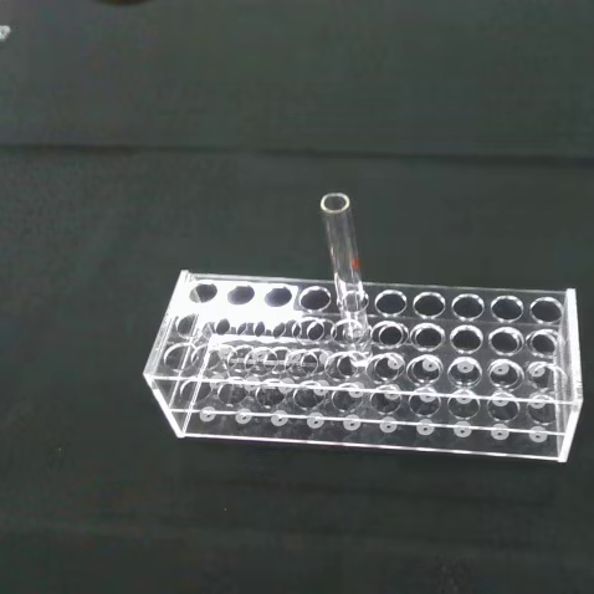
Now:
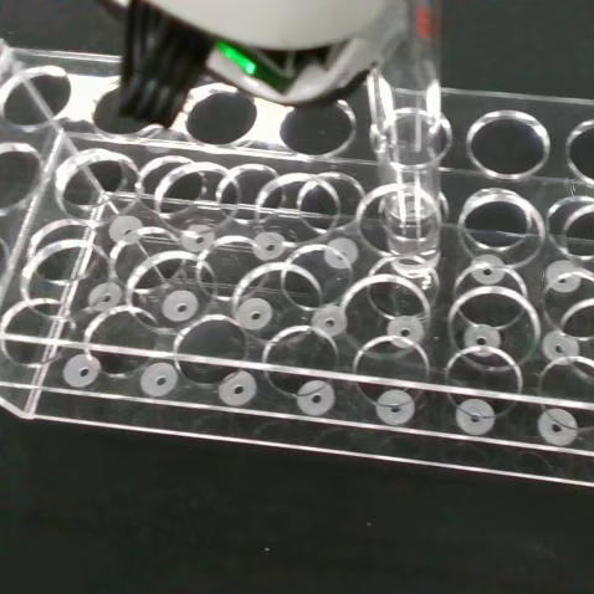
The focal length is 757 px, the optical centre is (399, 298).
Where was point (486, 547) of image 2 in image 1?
[392, 479]
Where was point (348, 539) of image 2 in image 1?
[330, 479]
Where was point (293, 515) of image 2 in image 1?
[305, 471]
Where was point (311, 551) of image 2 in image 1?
[313, 485]
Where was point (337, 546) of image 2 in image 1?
[325, 482]
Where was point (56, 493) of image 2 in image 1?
[196, 467]
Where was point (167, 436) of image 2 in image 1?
[246, 441]
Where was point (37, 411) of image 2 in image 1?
[186, 431]
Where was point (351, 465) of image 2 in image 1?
[331, 449]
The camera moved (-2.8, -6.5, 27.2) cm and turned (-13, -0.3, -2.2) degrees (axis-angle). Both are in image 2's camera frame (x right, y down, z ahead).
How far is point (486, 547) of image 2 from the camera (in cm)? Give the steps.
Same point in image 1: (392, 479)
Lens distortion: small
Without the rotation = (392, 479) rotated by (13, 0.3, 2.2) degrees = (393, 304)
Disparity in y = 304 − 547 = -243 px
Pixels from centre = 304 − 298 = 6 px
Depth = (focal length × move down − pixels from centre × move ahead) / disparity = (757 × (-6.5) − 6 × 27.2) / (-243) = (-4920.5 − 163.2) / (-243) = -5083.7 / (-243) = 20.9 cm
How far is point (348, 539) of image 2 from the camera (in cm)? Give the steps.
Same point in image 1: (330, 479)
Lens distortion: small
Without the rotation = (330, 479) rotated by (13, 0.3, 2.2) degrees = (332, 301)
Disparity in y = 301 − 539 = -238 px
Pixels from centre = 301 − 298 = 3 px
Depth = (focal length × move down − pixels from centre × move ahead) / disparity = (757 × (-6.5) − 3 × 27.2) / (-238) = (-4920.5 − 81.6) / (-238) = -5002.1 / (-238) = 21.0 cm
